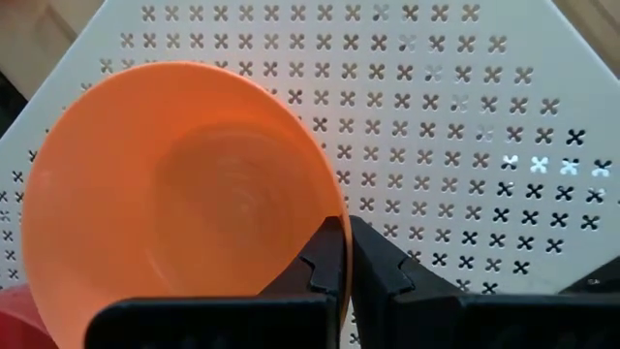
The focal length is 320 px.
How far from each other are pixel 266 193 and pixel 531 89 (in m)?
0.118

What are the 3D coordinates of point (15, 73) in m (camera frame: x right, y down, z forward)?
(-0.315, -0.107, 0.327)

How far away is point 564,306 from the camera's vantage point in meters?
0.035

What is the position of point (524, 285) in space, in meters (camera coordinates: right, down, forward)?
(0.091, 0.048, 0.136)

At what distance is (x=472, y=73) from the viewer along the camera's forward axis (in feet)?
0.421

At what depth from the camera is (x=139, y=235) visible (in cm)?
14.8

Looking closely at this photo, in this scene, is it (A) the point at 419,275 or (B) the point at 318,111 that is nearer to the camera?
(A) the point at 419,275

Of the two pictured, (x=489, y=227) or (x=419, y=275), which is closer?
(x=419, y=275)

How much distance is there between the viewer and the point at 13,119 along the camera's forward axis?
13.09 inches

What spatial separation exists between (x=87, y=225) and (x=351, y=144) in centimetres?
12.0

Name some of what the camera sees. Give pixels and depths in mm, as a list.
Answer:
- held bowl (174, 203): 151 mm

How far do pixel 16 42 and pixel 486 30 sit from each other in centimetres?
43.0

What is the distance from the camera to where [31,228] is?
11.9 cm

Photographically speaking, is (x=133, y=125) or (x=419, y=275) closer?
(x=419, y=275)

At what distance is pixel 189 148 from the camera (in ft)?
0.474

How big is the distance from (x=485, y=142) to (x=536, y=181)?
0.085ft

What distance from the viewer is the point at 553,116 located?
4.86 inches

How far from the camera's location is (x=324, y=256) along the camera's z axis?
0.075 meters
